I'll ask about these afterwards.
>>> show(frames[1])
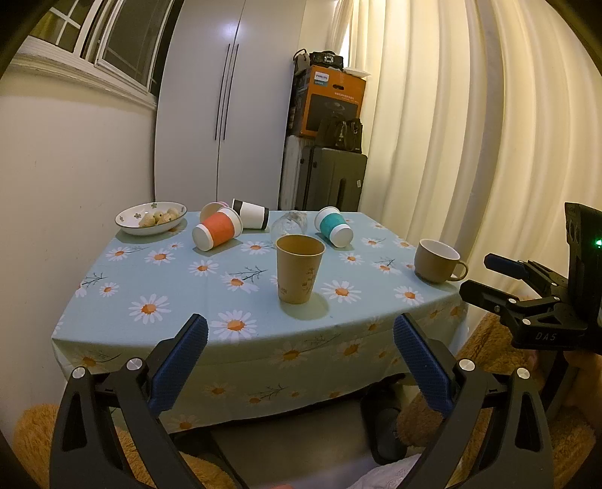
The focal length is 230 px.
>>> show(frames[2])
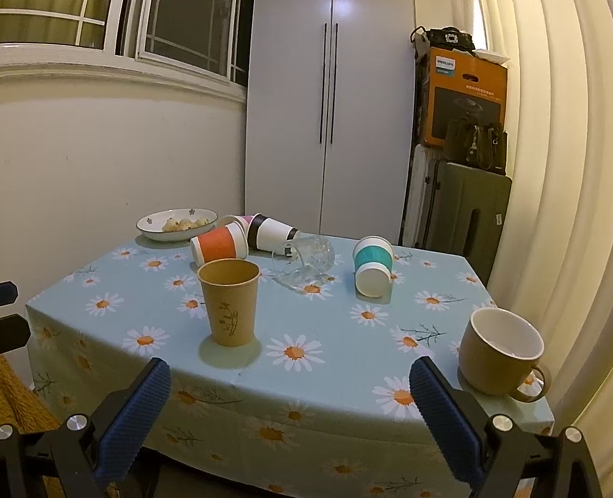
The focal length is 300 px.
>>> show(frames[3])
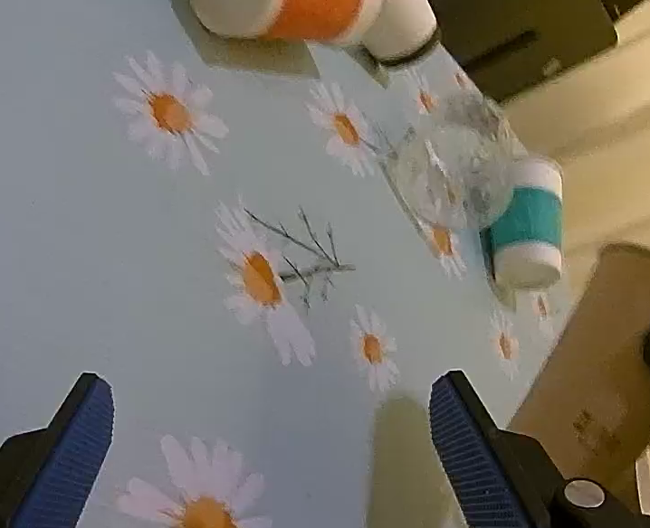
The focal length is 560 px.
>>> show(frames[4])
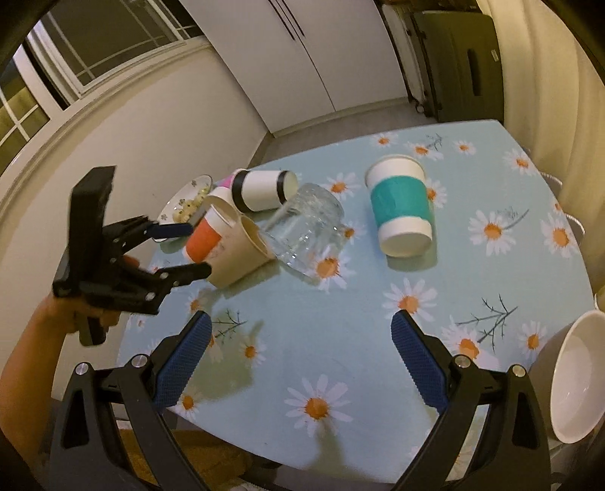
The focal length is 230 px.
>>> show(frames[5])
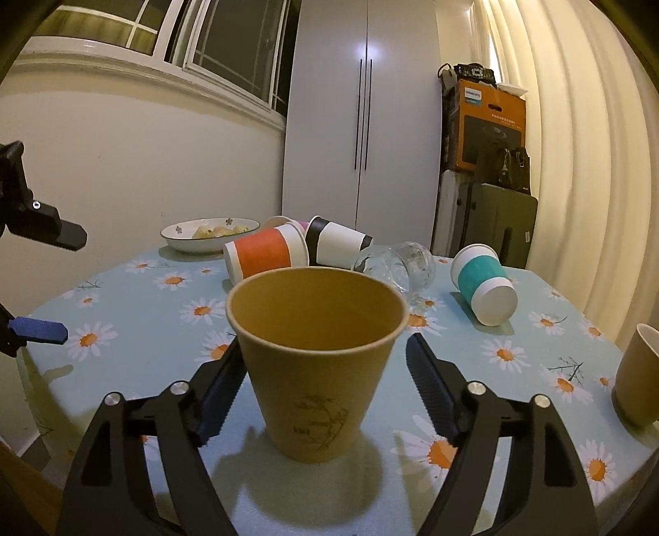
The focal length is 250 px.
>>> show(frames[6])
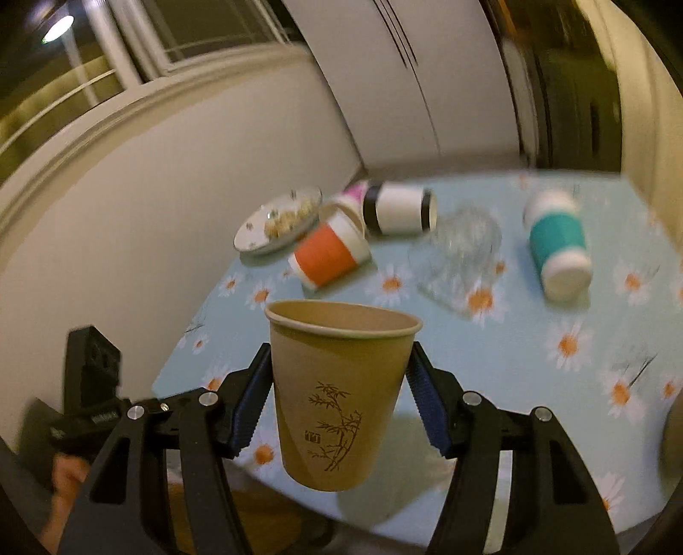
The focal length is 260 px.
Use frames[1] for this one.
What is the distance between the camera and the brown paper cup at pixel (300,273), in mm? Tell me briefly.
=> 312 mm.
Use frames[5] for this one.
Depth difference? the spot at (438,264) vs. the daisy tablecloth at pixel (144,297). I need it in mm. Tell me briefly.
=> It's 192 mm deeper.
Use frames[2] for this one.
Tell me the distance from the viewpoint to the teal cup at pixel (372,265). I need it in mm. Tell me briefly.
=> I'd estimate 444 mm.
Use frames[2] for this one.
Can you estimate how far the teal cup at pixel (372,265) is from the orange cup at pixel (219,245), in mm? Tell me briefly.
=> Around 262 mm, point to point.
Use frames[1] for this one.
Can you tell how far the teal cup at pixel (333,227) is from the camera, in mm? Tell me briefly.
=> 532 mm from the camera.
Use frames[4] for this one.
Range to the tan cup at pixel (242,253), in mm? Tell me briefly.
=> The tan cup at pixel (242,253) sits about 276 mm away.
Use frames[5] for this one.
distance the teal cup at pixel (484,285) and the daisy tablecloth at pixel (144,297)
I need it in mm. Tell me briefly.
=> Somewhere around 389 mm.
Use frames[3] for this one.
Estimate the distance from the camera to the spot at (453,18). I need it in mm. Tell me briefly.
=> 1193 mm, roughly.
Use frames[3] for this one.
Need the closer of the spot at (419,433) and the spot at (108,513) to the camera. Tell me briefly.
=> The spot at (108,513) is closer.
